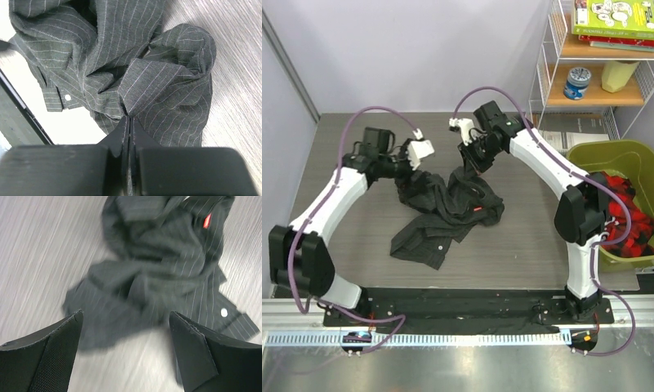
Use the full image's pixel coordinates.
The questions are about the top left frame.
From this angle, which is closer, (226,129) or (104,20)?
(104,20)

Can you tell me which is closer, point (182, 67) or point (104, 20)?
point (182, 67)

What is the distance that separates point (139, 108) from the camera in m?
0.138

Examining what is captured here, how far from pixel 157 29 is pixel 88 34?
0.363 ft

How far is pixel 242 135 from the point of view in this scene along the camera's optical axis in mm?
258

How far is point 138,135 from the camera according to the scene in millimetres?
97

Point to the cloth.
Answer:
(167, 86)

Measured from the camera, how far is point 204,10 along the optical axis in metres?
0.230

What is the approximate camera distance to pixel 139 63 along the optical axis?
0.464 ft

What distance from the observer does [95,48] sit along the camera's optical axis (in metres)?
0.187

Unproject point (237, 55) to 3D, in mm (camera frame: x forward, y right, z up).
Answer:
(231, 147, 58)

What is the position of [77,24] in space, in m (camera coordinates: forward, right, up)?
(0.174, -0.055, 0.076)

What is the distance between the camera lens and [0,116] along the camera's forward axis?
1.418 ft

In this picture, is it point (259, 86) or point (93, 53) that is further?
point (259, 86)

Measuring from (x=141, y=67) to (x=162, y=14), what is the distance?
149 millimetres

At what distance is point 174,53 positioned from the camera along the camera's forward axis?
0.723 feet

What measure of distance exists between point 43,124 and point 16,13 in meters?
0.297

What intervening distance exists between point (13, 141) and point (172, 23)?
18.54 inches
